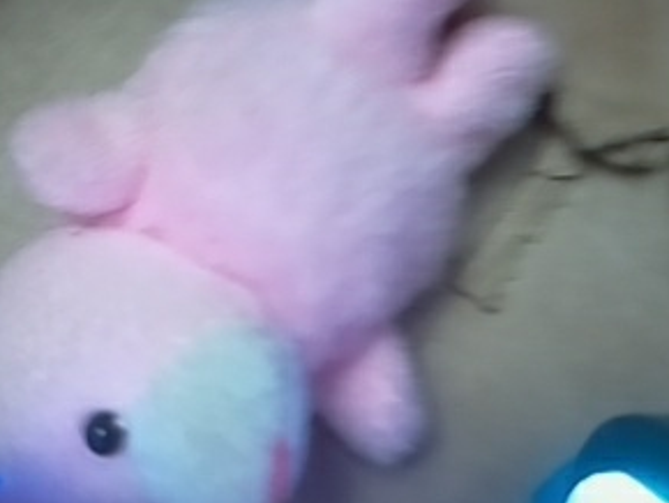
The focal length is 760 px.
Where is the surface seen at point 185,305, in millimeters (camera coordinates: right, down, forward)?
(-13, 5, 69)

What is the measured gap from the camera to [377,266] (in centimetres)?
7.9

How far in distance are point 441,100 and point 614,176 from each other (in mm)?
34

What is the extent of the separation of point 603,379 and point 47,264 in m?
0.069

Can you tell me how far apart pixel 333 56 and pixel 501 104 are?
0.069 feet

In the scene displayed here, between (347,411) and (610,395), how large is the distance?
36 mm

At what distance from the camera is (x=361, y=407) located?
8.5 cm

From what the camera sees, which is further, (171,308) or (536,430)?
(536,430)

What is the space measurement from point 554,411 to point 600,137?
1.38 inches

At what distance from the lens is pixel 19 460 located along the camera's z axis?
0.068 m

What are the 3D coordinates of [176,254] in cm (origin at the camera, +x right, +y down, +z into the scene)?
(-1.5, 0.0, 7.3)

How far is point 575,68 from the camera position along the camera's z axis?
103 mm

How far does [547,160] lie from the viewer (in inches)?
4.08

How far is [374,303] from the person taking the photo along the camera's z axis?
80 millimetres

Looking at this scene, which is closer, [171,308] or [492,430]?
[171,308]

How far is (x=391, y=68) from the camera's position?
0.260 ft

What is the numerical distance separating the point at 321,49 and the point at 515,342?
0.047 metres

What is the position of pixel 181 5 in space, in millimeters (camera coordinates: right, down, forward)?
(-22, -36, 109)

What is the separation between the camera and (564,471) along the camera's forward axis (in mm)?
97

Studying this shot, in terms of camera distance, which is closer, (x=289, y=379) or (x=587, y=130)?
(x=289, y=379)

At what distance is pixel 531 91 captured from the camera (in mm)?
88
